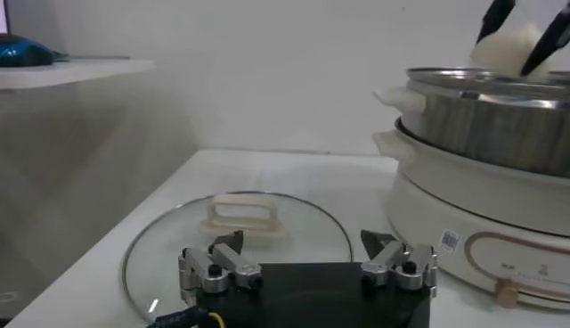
In camera coordinates, the held baozi at 512,48 has a depth of 11.7 inches.
Between pixel 537,168 and pixel 389,176, the one that comes first in depth is pixel 537,168.
The z-distance from the camera to pixel 303,65 is 25.6 inches.
The depth of pixel 240,102 is 27.2 inches.
Pixel 554,271 has a depth from the camera of 10.6 inches.
Pixel 44,256 is at a depth of 35.9 inches.
The vector from pixel 504,86 to the held baozi at 512,48 has a length of 3.3 inches.
